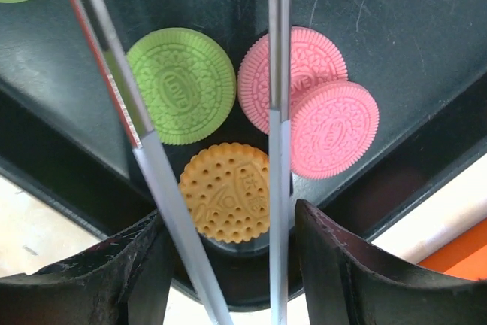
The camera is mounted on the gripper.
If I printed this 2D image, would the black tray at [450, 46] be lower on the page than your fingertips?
no
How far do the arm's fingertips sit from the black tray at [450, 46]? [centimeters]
11.6
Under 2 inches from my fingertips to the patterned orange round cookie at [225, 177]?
yes
